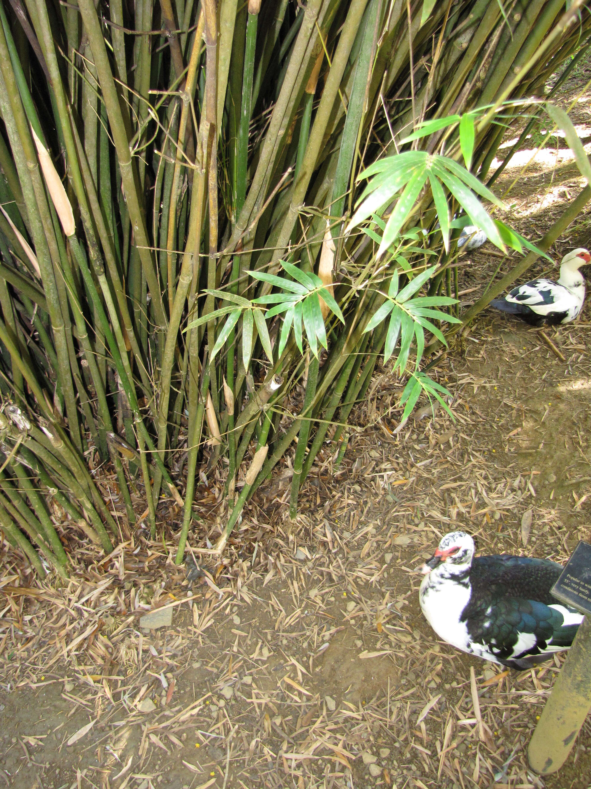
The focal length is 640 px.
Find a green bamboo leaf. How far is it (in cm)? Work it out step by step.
Location: (402, 208)
Endpoints: (377, 257), (424, 166)
Size in the image = √((424 - 377)² + (257 - 166)²) = 102 px
Real size ≈ 15.0 cm
Depth = focal length × real size / size in the image = 640 × 15.0 / 102 = 94.1 cm
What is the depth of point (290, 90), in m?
1.309
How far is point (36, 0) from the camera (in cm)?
118.8
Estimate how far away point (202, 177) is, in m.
1.296
